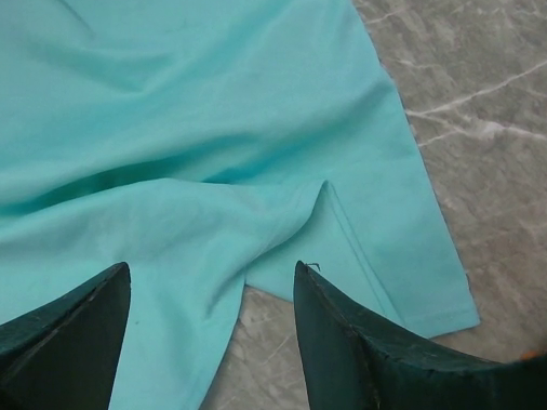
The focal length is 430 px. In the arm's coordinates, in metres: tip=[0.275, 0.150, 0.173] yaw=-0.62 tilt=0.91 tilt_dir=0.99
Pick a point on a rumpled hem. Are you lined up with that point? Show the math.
Rumpled hem: pixel (214, 345)
Going straight down, the gripper lands at: (230, 254)
Offset right in the image: about -0.012 m
Offset up in the image: about -0.066 m
Image right, in the arm's axes = (cos(yaw), sin(yaw)) = (cos(-0.62), sin(-0.62)) = (0.814, -0.581)
Image up, in the arm's axes = (-sin(yaw), cos(yaw)) = (0.581, 0.814)
Move = offset right * image right + offset up * image up = -0.012 * (0.814, -0.581) + (-0.066) * (0.581, 0.814) = (-0.048, -0.047) m
Goal = tip + move = (0.275, 0.150) + (-0.048, -0.047) = (0.227, 0.103) m
Distance to move = sqrt((-0.048)^2 + (-0.047)^2) = 0.067 m
Lined up (within 0.02 m)? 0.067 >= 0.02, so no
